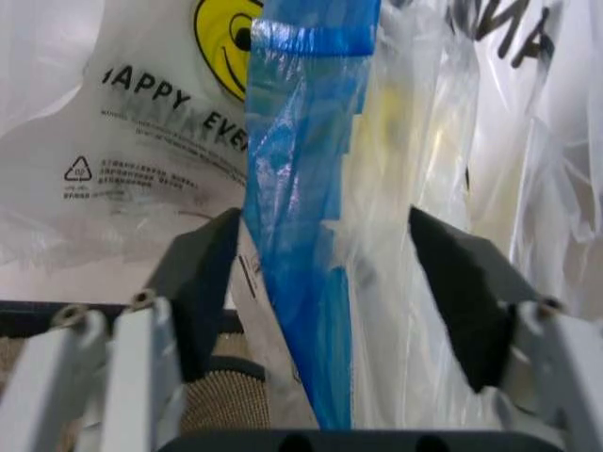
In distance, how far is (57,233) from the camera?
237 millimetres

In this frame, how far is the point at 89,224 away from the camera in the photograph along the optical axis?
25.3 cm

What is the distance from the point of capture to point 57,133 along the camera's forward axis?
0.686ft

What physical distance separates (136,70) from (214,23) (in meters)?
0.062

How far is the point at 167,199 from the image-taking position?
29.4 cm

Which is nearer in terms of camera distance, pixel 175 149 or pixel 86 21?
pixel 86 21

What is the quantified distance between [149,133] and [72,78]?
59mm

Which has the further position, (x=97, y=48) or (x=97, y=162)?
(x=97, y=162)

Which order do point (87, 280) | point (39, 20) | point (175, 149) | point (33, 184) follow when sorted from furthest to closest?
point (87, 280) > point (175, 149) > point (33, 184) > point (39, 20)

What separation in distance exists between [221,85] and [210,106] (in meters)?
0.018

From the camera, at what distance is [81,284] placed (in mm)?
368

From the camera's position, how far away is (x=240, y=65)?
247mm

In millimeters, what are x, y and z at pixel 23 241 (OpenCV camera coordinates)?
(-208, 8, 226)

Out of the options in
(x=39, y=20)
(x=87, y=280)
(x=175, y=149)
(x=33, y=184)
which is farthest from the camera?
(x=87, y=280)

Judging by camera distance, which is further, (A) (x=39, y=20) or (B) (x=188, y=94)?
(B) (x=188, y=94)

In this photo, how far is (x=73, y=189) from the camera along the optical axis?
0.230 meters

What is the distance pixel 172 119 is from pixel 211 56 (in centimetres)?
5.2

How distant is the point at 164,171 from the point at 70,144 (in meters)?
0.073

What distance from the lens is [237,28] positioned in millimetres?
232

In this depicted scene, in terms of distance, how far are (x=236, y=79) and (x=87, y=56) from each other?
0.103 m

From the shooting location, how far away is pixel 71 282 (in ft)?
1.188

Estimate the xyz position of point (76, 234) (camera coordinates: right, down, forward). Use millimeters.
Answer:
(-185, 4, 249)

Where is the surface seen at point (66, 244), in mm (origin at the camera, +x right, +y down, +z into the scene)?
(-192, 10, 247)
